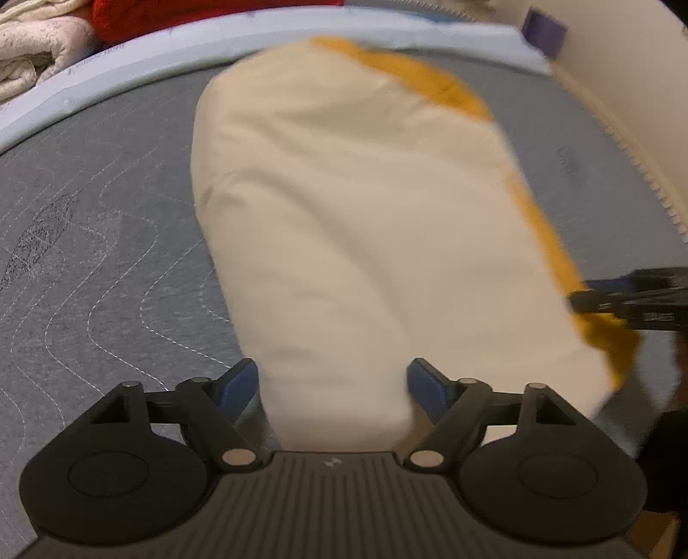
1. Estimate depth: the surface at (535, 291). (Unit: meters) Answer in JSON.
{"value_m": 0.188}
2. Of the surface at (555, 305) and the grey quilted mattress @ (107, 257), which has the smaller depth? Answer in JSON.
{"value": "surface at (555, 305)"}
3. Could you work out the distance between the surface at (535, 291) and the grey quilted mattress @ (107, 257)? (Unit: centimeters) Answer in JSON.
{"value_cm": 34.5}
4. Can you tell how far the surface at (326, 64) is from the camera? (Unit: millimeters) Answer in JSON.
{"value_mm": 208}
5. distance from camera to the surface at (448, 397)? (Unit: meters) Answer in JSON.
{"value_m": 0.101}
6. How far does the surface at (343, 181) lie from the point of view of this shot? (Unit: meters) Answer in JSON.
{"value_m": 0.173}
